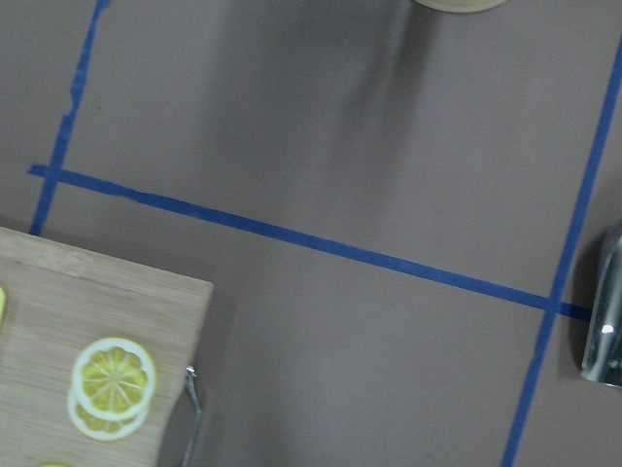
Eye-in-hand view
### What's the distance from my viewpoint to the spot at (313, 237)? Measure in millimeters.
~347 millimeters.

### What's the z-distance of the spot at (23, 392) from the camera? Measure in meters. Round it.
~0.32 meters.

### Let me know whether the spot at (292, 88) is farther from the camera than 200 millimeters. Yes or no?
Yes.

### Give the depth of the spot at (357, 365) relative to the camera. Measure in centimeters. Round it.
~35 centimeters.

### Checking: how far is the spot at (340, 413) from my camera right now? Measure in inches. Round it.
~14 inches.

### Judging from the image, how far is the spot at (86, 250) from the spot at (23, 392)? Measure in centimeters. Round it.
~11 centimeters.

